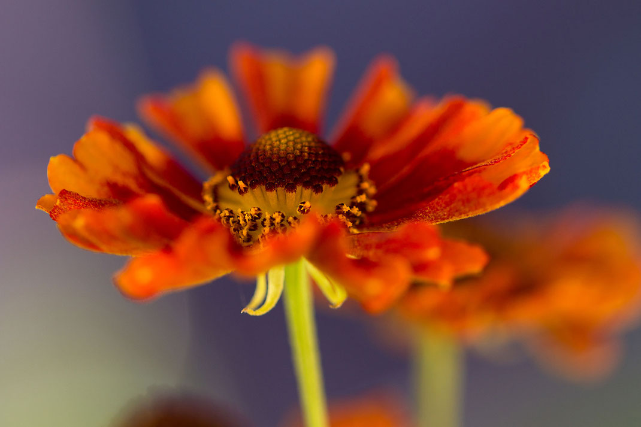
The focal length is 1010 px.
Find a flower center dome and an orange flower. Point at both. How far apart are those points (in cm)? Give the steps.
Flower center dome: pixel (287, 187), depth ≈ 10.4 cm
Orange flower: pixel (292, 182), depth ≈ 10.4 cm
Offset across the image ≈ 0.1 cm
Depth offset = 10.4 − 10.4 = 0.0 cm
Distance = √(offset across the image² + depth offset²) = √(0.1² + 0.0²) = 0.1 cm
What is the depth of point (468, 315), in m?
0.139
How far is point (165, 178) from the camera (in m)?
0.110
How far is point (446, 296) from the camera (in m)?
0.141
